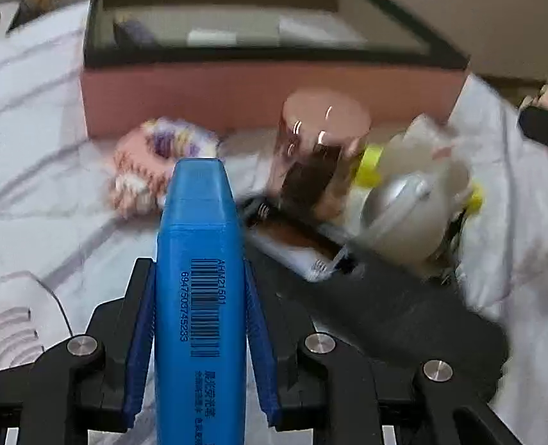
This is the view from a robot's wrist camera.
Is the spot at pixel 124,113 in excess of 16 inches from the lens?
no

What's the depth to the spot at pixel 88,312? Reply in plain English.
It's roughly 5.6 inches from the lens.

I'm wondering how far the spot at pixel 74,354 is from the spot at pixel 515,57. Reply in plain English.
I get 115.5 inches.

